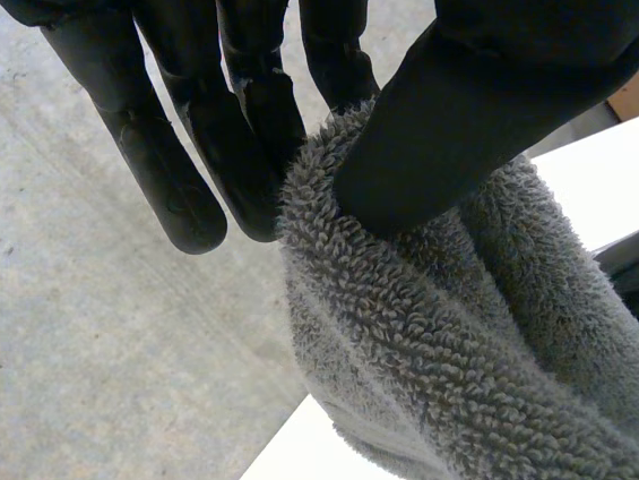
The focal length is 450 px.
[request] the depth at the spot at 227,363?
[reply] 72.9 cm
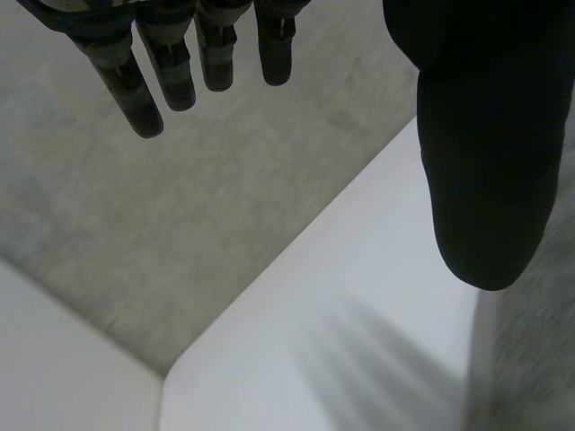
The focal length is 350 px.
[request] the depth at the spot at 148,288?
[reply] 64.7 cm
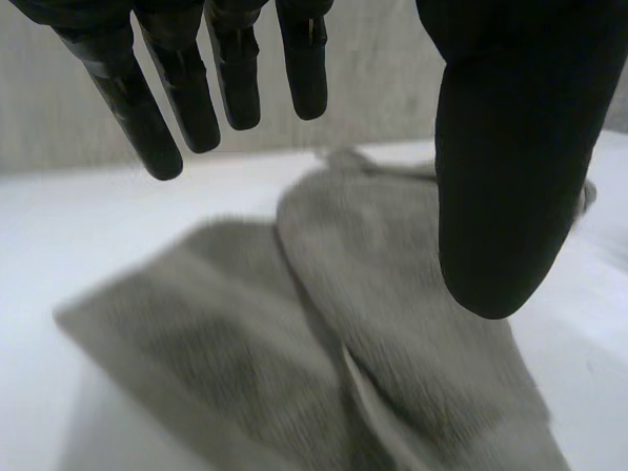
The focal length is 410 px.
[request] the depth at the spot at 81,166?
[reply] 62.8 cm
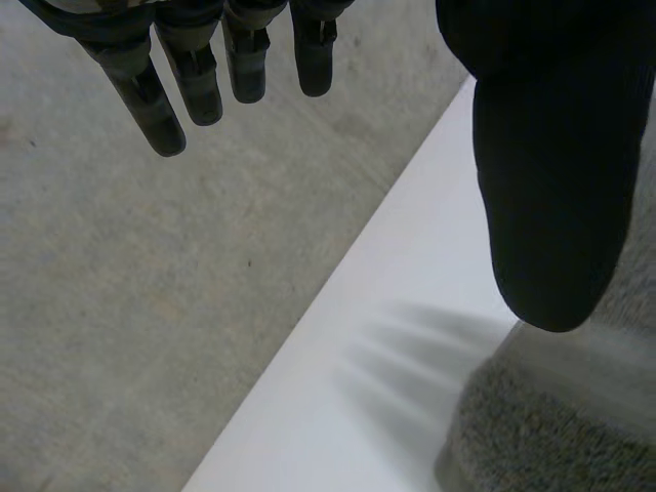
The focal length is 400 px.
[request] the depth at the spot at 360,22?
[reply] 58.1 cm
